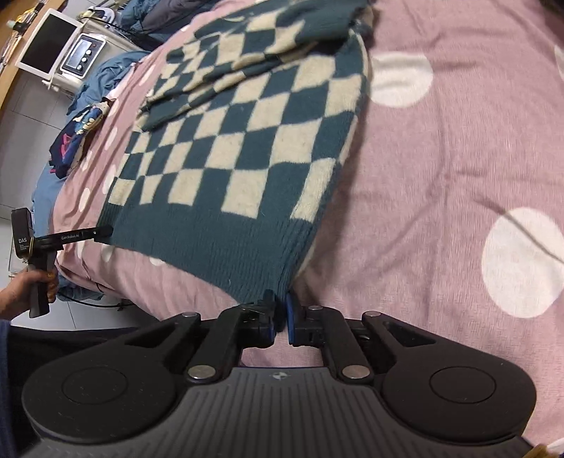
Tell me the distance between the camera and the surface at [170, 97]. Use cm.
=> 36.4 cm
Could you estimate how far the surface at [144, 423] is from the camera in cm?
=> 3.7 cm
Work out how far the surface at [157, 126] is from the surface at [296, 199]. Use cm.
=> 32.5 cm
